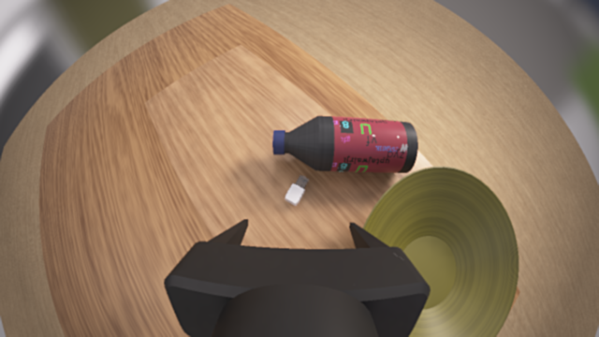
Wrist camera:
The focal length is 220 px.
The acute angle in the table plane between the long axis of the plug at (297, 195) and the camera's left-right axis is 61°.
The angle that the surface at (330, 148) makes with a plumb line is 50°.
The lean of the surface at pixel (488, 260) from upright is 50°.
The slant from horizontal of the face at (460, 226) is 39°.
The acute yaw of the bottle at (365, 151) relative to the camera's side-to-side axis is 1°.
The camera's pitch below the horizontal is 65°.
